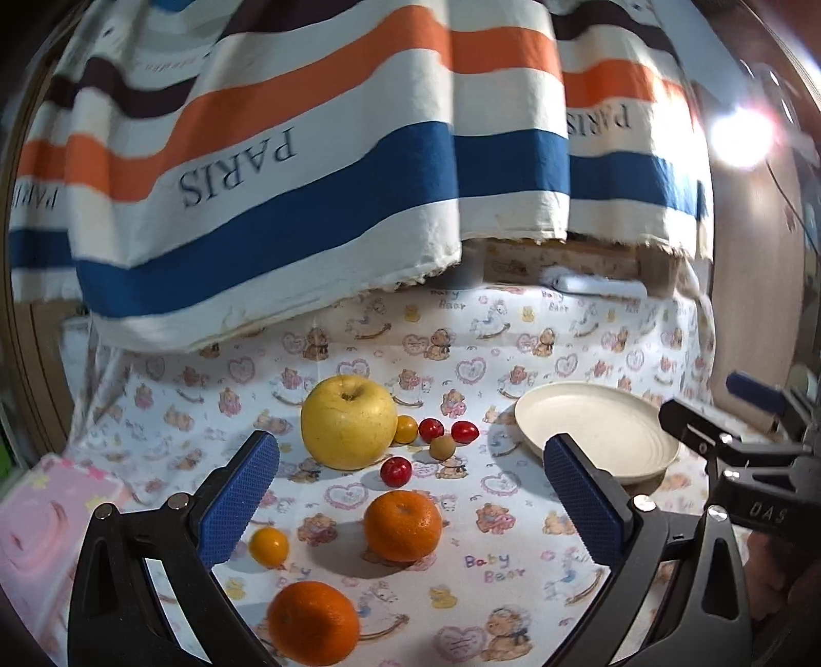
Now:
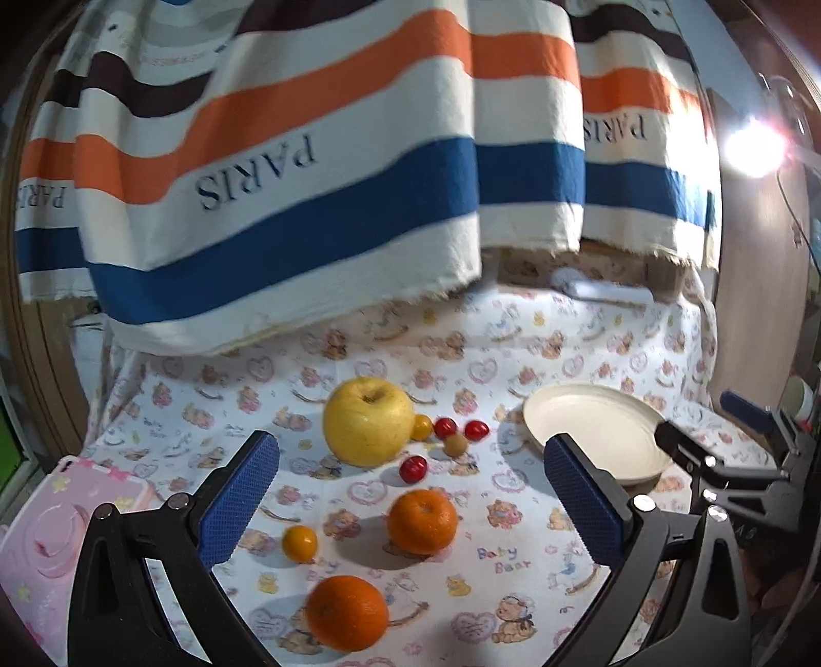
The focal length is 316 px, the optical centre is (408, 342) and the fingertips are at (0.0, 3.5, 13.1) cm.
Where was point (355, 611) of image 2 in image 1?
[318, 620]
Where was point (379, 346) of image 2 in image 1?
[362, 345]
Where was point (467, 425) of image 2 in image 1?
[455, 426]
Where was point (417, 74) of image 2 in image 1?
[392, 66]
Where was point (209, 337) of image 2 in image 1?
[187, 332]
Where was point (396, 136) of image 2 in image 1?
[373, 126]
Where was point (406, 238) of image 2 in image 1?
[383, 225]
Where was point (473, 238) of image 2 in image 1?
[452, 223]
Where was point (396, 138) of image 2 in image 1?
[373, 129]
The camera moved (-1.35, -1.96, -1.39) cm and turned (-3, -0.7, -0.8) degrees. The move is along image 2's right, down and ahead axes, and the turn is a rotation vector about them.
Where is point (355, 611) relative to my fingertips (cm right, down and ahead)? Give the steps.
In image 1: (318, 620)
Lens distortion: too large to triangulate
Estimated depth ≈ 11.6 cm
Right of the camera ≈ -2.7 cm
Down from the camera ≈ 13.8 cm
Offset = (right, down, depth) - fingertips = (-2.7, 13.8, 11.6) - (0.0, 3.5, 13.1) = (-2.7, 10.3, -1.5) cm
If I closed now, would that point be between the fingertips? no
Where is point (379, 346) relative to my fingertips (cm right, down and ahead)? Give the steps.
In image 1: (362, 345)
Lens distortion: small
Corrected for the turn = (362, 345) rotated by (3, 0.7, 0.8) degrees = (366, 328)
Disparity in y = 328 - 346 = -18 px
Pixels from centre = 328 - 342 = -14 px
Depth = (focal length × move down - pixels from centre × move ahead) / disparity = (316 × (-1.96) - (-14) × (-1.39)) / (-18) = (-619.36 - 19.46) / (-18) = -638.82 / (-18) = 35.5 cm
Right of the camera = (x - centre x) × depth / focal length = (379 - 408) × 35.5 / 316 = -3.3 cm
Down from the camera = (y - centre y) × depth / focal length = (346 - 342) × 35.5 / 316 = 0.4 cm
Offset = (right, down, depth) - fingertips = (-3.3, 0.4, 35.5) - (0.0, 3.5, 13.1) = (-3.3, -3.1, 22.4) cm
If I closed now, would that point be between the fingertips? no
